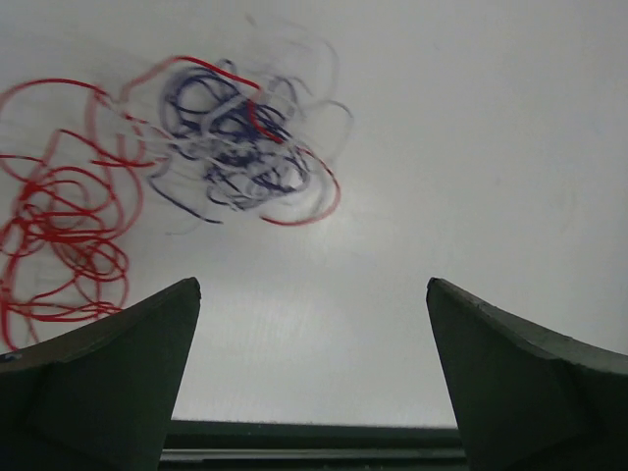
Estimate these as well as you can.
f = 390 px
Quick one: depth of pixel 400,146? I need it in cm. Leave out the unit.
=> 28.2
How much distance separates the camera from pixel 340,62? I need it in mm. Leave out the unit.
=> 255
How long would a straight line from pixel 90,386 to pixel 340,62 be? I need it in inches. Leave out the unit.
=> 9.4
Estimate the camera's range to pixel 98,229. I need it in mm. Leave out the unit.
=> 229
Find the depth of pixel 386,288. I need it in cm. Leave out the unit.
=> 30.3
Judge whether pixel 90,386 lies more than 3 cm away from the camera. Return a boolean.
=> true
